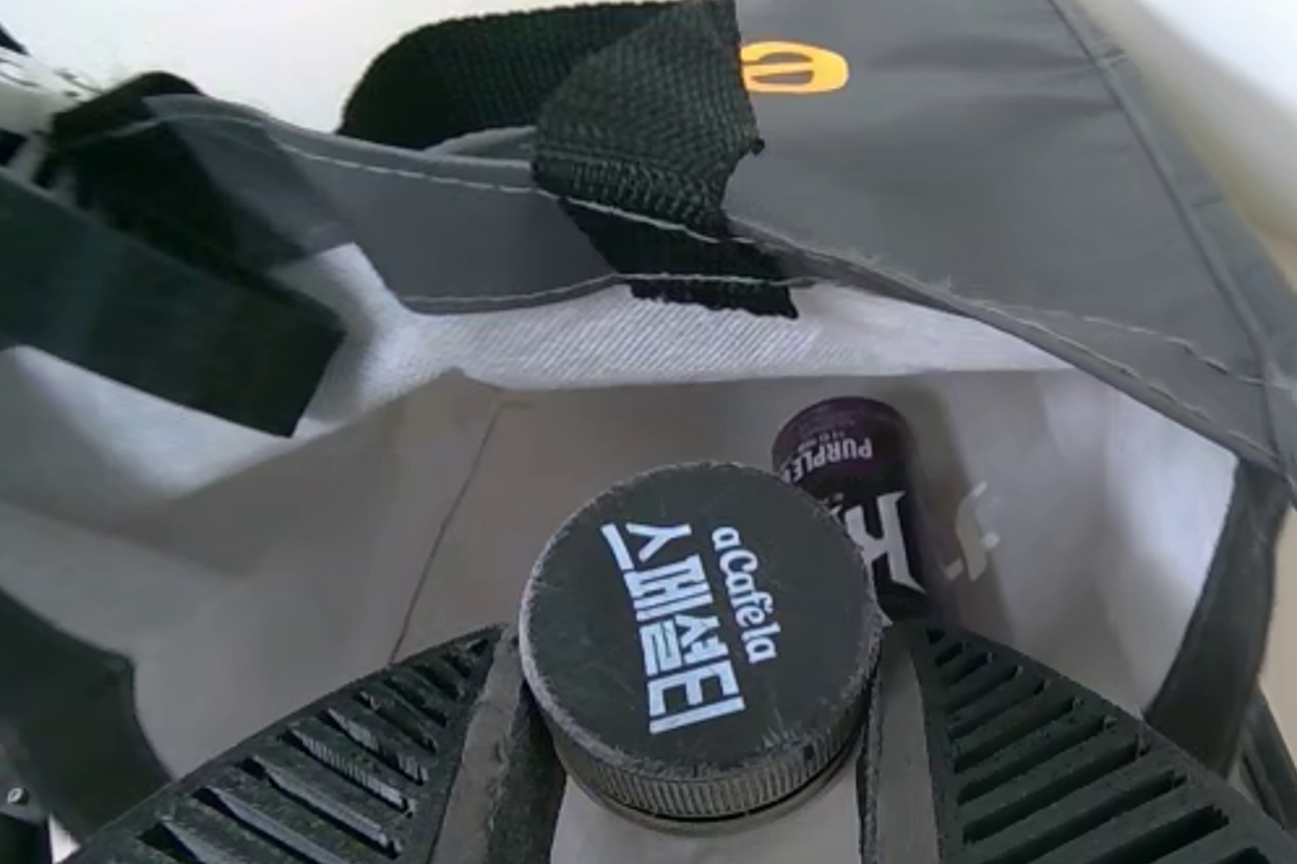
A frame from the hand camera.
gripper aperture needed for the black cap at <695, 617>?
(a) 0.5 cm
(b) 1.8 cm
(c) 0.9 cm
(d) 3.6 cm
d

